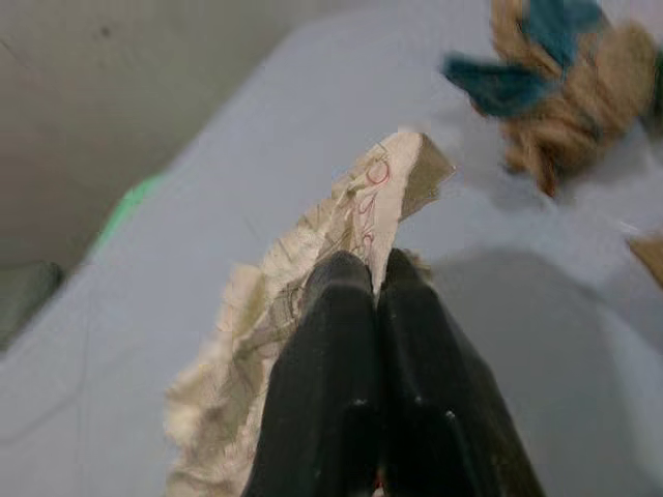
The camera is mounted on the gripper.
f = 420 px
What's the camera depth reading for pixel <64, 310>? Roughly 277mm from the viewpoint.
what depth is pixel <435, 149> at About 124mm.
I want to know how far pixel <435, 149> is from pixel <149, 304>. Looks like 191mm.
